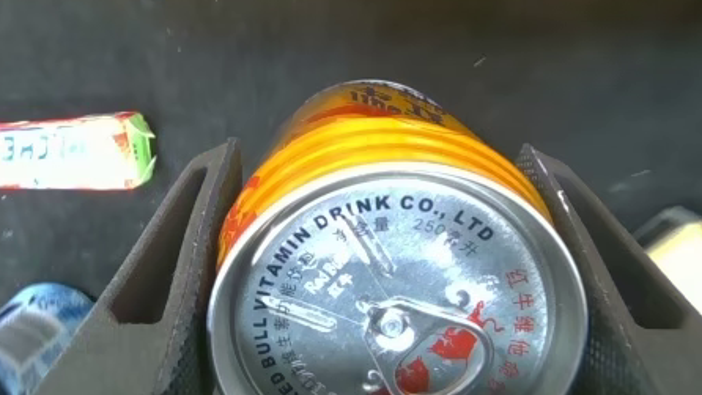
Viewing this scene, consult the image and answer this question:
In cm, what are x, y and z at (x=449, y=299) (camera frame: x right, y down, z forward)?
(1.7, 1.8, 8.9)

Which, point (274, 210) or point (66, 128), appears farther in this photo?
point (66, 128)

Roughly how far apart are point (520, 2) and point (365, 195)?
14.0 centimetres

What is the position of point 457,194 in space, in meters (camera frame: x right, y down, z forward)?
(0.018, -0.001, 0.085)

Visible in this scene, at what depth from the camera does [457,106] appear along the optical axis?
19.9cm

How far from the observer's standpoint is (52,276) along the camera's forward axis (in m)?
0.228

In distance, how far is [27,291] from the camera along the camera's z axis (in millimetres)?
223

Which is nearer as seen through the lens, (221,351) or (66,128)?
(221,351)

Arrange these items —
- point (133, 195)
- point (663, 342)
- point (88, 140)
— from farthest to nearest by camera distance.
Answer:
point (133, 195) > point (88, 140) > point (663, 342)

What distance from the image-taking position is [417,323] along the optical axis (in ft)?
0.294

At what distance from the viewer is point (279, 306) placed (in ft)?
0.289

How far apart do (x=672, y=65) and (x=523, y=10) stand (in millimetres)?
60

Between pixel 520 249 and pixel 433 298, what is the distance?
0.017 metres

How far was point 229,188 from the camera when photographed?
0.383ft

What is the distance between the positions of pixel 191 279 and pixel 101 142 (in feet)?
0.415

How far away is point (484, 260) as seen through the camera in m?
0.088

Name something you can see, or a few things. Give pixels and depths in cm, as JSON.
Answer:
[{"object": "can", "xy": [387, 312], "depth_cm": 8.9}]

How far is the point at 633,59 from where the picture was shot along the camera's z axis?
19.1cm
